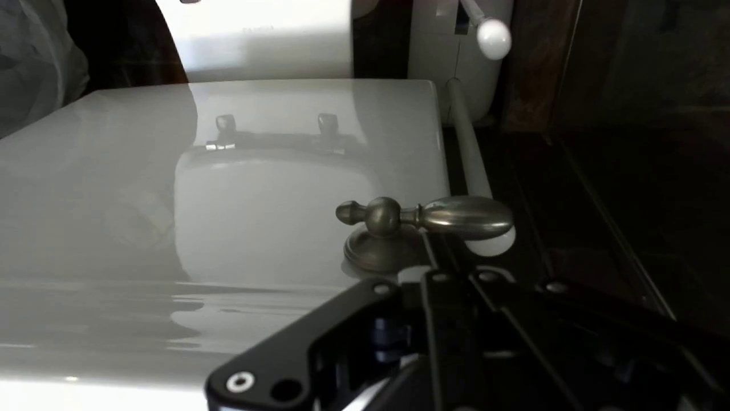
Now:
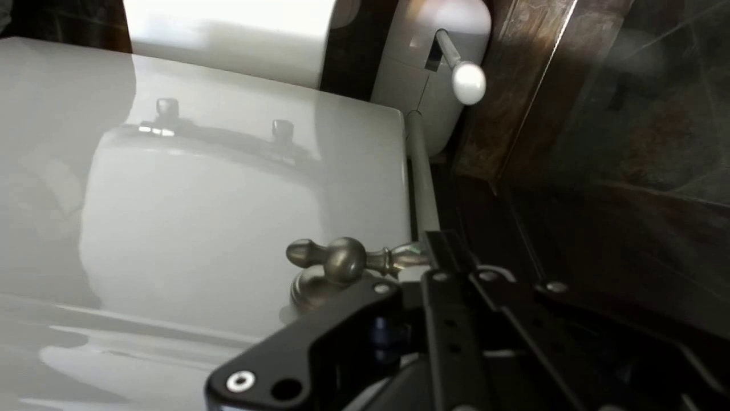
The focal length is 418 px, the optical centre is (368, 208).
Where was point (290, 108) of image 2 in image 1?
[330, 101]
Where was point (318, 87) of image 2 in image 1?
[352, 75]
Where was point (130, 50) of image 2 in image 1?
[186, 80]
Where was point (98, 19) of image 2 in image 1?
[156, 60]
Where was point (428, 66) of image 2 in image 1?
[457, 31]
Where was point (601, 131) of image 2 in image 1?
[658, 56]
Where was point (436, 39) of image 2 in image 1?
[460, 2]
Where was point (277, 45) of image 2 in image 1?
[309, 46]
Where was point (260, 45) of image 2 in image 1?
[293, 49]
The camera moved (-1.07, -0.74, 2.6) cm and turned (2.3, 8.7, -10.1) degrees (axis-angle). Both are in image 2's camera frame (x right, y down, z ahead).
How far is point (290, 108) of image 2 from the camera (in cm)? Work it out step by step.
In image 1: (330, 101)
Lens distortion: small
Without the rotation = (330, 101) rotated by (-2.3, -8.7, 10.1) degrees = (284, 106)
Parallax in x = 284 - 290 = -6 px, too small to triangulate
Depth ~ 38.8 cm
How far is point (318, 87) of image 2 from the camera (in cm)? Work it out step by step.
In image 1: (352, 75)
Lens distortion: small
Without the rotation = (352, 75) rotated by (-2.3, -8.7, 10.1) degrees = (311, 85)
Parallax in x = 311 - 318 = -7 px, too small to triangulate
Depth ~ 47.9 cm
